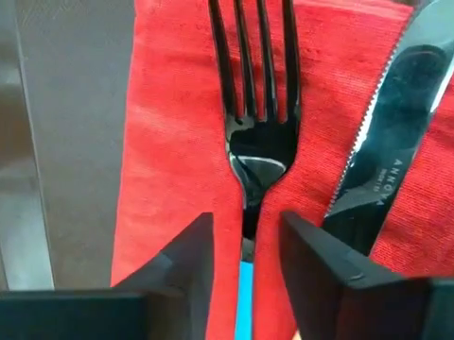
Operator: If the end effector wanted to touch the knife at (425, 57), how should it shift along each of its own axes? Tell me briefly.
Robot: 4.4 centimetres to the right, 5.6 centimetres up and 1.1 centimetres back, gripper frame.
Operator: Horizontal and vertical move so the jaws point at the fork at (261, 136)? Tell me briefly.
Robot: Jog 0.4 centimetres to the right and 3.2 centimetres up.
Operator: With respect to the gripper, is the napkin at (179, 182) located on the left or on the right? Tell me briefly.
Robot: The answer is left.
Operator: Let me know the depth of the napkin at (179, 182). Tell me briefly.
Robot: That's 11.6 centimetres.
